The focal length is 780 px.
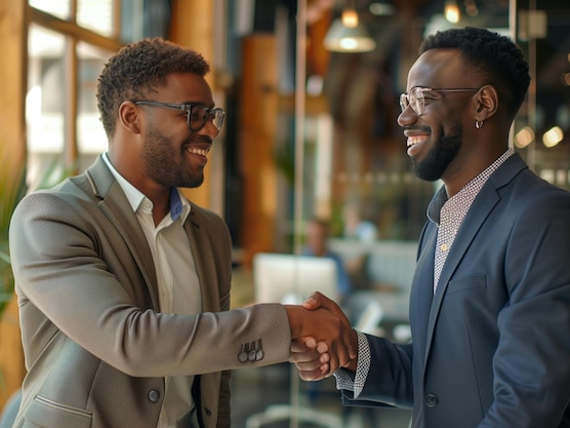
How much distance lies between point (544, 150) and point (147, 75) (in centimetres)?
329

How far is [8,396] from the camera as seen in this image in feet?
13.0

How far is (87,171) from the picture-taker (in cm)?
215

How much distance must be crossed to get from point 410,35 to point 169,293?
13.1 ft

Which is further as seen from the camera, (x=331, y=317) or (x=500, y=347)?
(x=331, y=317)

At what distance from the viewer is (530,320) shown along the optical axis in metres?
1.66

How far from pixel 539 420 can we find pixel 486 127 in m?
0.75

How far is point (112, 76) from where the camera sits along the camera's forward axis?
2229 mm

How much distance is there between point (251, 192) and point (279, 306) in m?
5.54

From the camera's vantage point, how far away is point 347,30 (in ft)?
19.3

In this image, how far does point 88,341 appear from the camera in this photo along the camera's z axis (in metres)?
1.87

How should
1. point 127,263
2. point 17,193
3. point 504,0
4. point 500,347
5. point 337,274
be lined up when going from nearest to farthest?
1. point 500,347
2. point 127,263
3. point 17,193
4. point 504,0
5. point 337,274

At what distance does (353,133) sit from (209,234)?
381 centimetres

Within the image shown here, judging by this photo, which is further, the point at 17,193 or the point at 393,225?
the point at 393,225

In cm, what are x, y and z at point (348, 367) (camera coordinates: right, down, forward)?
(18, 45, 227)

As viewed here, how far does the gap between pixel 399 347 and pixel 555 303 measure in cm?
74

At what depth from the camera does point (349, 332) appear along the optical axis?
225cm

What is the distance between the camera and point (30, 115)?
460cm

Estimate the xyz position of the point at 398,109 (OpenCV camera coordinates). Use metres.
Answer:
(0.85, -0.79, 5.87)

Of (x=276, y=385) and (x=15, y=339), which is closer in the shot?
(x=15, y=339)

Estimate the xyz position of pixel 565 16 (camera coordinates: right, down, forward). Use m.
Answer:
(1.70, -1.19, 4.71)

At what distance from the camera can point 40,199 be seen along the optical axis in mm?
1947

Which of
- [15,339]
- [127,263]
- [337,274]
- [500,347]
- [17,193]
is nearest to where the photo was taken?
[500,347]
